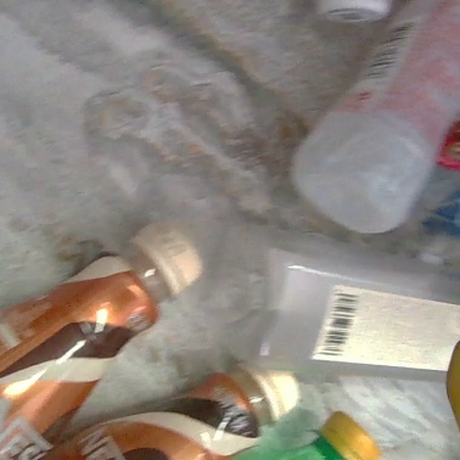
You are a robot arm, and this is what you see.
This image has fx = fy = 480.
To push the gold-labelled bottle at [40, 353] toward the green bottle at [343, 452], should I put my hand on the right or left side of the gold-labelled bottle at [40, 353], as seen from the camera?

left

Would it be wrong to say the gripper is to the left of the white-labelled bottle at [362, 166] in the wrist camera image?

no

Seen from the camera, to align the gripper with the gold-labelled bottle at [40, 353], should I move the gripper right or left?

left

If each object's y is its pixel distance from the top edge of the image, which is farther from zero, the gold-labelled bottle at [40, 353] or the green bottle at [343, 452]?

the green bottle

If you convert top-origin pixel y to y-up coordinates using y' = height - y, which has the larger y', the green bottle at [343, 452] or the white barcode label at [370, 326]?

the white barcode label

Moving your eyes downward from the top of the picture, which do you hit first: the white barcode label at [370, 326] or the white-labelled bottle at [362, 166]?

the white-labelled bottle

